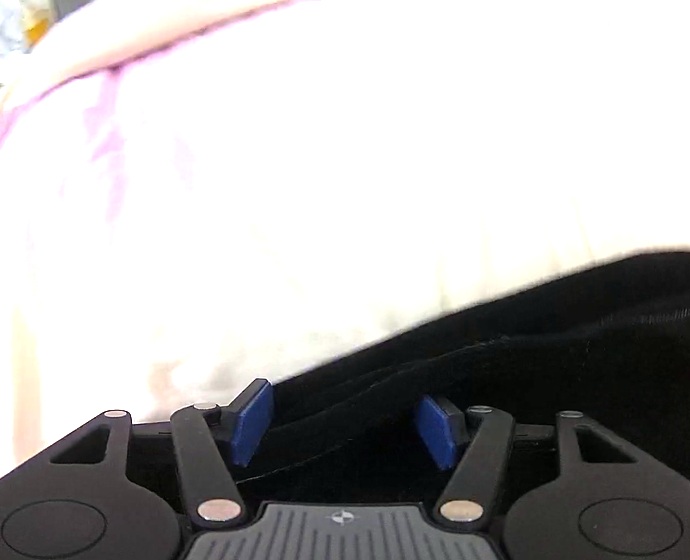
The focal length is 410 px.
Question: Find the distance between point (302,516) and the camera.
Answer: 6.0 cm

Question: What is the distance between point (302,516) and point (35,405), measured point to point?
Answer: 25.0 cm

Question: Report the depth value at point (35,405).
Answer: 20.9 cm

